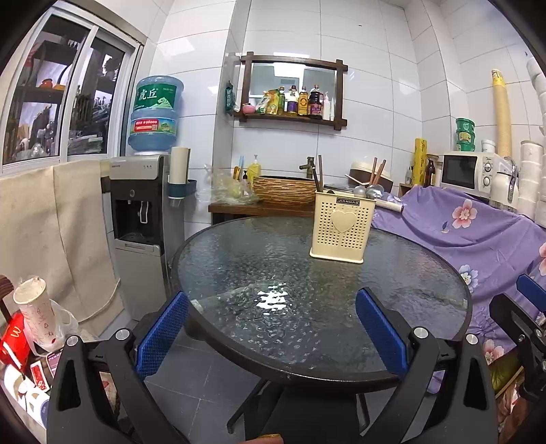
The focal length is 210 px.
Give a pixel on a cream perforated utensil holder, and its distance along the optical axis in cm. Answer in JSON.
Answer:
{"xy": [341, 226], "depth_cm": 45.5}

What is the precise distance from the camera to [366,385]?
16.6 cm

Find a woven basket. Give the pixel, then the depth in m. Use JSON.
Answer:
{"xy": [285, 190], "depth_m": 1.023}

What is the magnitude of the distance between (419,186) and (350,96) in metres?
0.796

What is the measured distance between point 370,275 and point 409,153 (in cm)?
142.5

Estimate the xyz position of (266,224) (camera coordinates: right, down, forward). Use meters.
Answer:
(-0.023, -0.018, 0.741)

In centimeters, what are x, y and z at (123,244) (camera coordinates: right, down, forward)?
(-74.8, 7.2, 85.7)

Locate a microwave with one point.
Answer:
[468, 168]

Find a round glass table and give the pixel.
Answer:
(238, 259)

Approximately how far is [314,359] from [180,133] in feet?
3.824

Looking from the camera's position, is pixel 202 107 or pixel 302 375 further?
pixel 202 107

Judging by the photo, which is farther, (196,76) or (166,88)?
(196,76)

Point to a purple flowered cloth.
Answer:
(478, 239)

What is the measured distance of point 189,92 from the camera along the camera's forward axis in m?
0.906

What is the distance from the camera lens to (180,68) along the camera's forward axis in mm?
856

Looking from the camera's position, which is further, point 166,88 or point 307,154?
point 307,154

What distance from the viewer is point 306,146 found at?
4.453 ft

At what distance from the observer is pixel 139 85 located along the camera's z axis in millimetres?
679

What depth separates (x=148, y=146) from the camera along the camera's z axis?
806 mm

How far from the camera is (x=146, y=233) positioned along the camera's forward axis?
2.887ft

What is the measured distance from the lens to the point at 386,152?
4.357ft

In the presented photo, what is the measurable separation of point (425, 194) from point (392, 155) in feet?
1.465

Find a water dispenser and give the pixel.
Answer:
(140,218)
